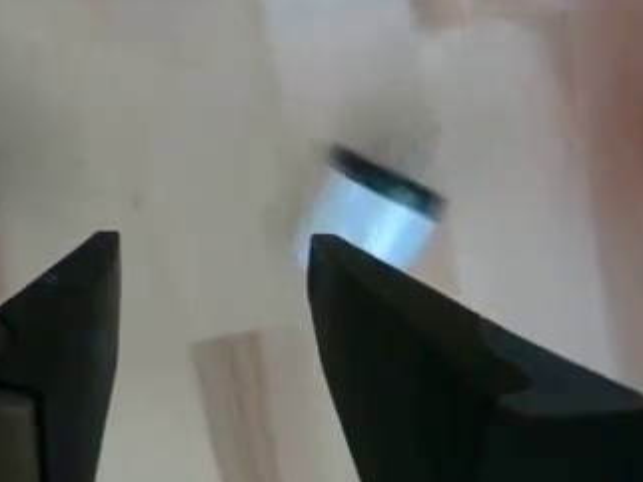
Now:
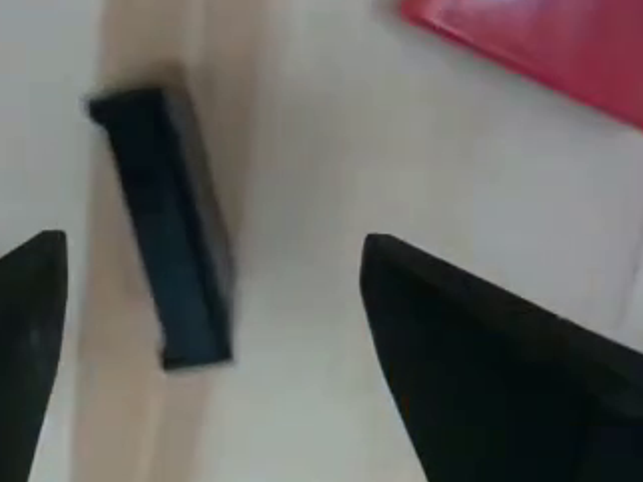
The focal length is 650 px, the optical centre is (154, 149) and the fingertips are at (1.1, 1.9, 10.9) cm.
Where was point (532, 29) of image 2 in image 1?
out of view
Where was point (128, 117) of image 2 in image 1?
out of view
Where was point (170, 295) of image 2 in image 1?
out of view
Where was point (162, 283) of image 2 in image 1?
out of view
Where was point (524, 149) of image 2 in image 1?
[147, 11]
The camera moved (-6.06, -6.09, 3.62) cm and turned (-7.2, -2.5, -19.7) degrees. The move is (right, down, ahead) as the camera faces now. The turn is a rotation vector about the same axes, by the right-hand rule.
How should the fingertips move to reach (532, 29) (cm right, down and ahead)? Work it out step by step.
In image 1: out of view, so can't triangulate
Estimated depth ≈ 12.5 cm
Right of the camera = (x - centre x) * depth / focal length = (532 - 154) * 12.5 / 650 = 7.3 cm
Down from the camera = (y - centre y) * depth / focal length = (29 - 149) * 12.5 / 650 = -2.3 cm
Offset = (right, down, depth) - fingertips = (7.3, -2.3, 12.5) - (1.1, 1.9, 10.9) = (6.2, -4.2, 1.6) cm
Is that point where the fingertips would close? no
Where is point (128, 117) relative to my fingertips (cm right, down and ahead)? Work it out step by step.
In image 1: out of view, so can't triangulate
Estimated depth ≈ 12.3 cm
Right of the camera = (x - centre x) * depth / focal length = (128 - 154) * 12.3 / 650 = -0.5 cm
Down from the camera = (y - centre y) * depth / focal length = (117 - 149) * 12.3 / 650 = -0.6 cm
Offset = (right, down, depth) - fingertips = (-0.5, -0.6, 12.3) - (1.1, 1.9, 10.9) = (-1.6, -2.5, 1.4) cm
Is that point where the fingertips would close? no
